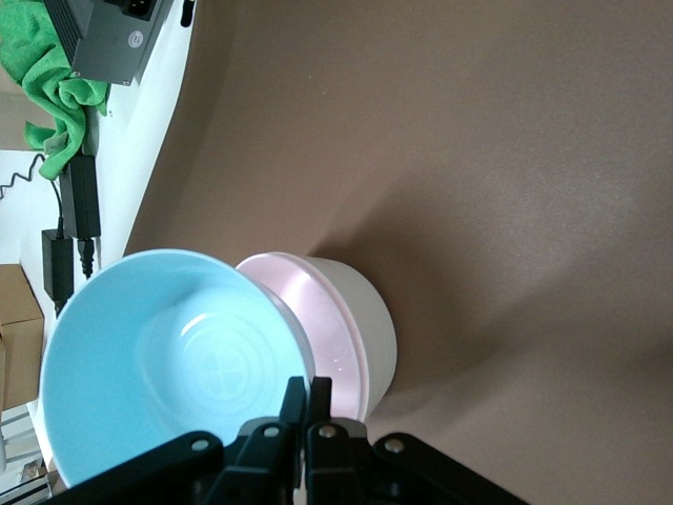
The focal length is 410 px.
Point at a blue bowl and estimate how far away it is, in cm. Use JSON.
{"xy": [169, 346], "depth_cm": 19.6}
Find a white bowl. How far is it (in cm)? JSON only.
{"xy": [338, 305], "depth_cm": 19.9}
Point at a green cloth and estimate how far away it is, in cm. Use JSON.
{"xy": [34, 58], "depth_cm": 43.0}
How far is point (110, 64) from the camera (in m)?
0.38
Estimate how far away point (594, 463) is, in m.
0.18
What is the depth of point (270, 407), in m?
0.19
